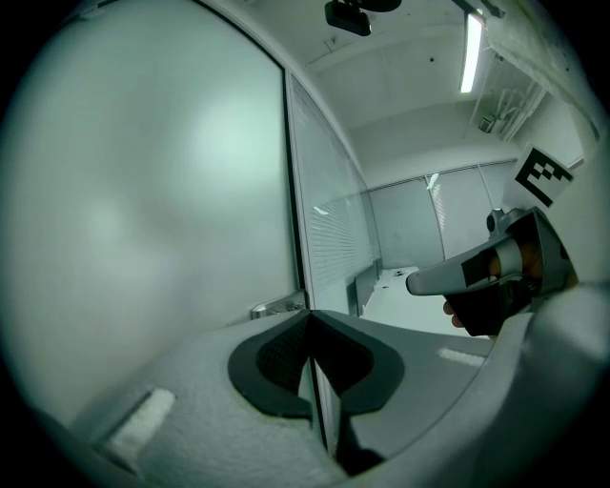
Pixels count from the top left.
Roughly how far is the point at 375,299 from the point at 419,315 in the actual scene?
415 millimeters
Roughly how far is the point at 265,220 from the point at 261,201 in the actual scene?
51 millimeters
Roughly how far is the point at 358,220 from the point at 370,113 in the actual scene?
2479 millimeters
Depth-wise, the point at 358,220 or the point at 261,201: which comes first?
The point at 261,201
The point at 183,258 vs the point at 370,113: is the first one farther from the camera? (yes/no)
No
How far does the point at 265,220 lie from the point of view of this shot?
356 millimeters
Please report the distance between the lens and the point at 419,315.
573 millimeters
what depth is the point at 375,299 at
980 millimeters
